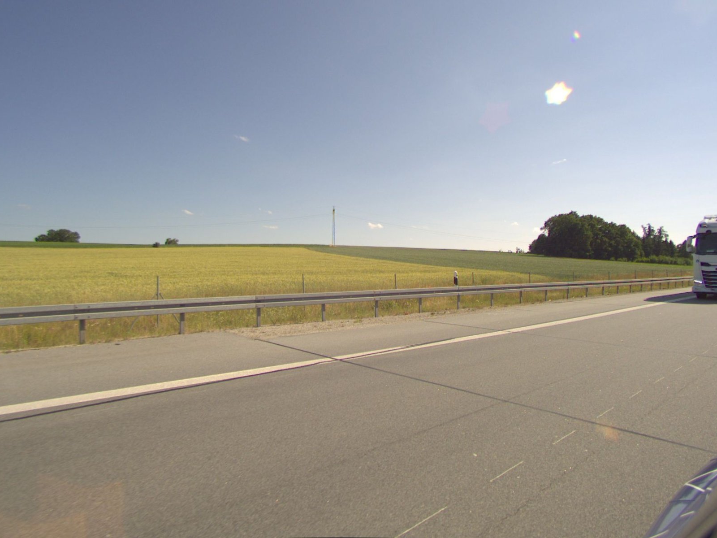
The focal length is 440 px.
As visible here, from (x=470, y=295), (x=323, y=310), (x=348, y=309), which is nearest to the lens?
(x=323, y=310)

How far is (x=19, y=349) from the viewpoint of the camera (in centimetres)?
813

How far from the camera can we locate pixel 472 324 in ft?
36.9

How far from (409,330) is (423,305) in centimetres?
714

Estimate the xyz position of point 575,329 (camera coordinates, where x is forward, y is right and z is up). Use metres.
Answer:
(10.57, 5.04, -1.35)

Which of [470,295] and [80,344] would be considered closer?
[80,344]

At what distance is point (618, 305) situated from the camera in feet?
55.0

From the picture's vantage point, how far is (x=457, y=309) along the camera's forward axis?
15.6 metres

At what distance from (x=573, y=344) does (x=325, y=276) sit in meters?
27.3

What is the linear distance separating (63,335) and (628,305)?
17.9m

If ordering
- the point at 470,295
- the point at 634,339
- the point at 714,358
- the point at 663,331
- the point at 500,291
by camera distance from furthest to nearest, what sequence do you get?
the point at 470,295, the point at 500,291, the point at 663,331, the point at 634,339, the point at 714,358

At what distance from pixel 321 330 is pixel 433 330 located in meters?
2.57

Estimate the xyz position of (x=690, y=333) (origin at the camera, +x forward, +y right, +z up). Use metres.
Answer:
(10.09, 7.30, -1.36)

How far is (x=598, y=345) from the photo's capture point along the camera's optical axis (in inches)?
333

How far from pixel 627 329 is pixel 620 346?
2.71 meters

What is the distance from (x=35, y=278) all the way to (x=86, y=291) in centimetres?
795

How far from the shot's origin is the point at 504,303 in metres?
17.2

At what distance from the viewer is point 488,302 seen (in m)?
19.1

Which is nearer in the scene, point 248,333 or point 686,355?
point 686,355

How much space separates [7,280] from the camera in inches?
1007

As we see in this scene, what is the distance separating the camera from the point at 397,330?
402 inches

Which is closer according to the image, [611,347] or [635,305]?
[611,347]

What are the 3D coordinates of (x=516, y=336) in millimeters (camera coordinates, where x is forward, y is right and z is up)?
(9510, 3312, -1359)
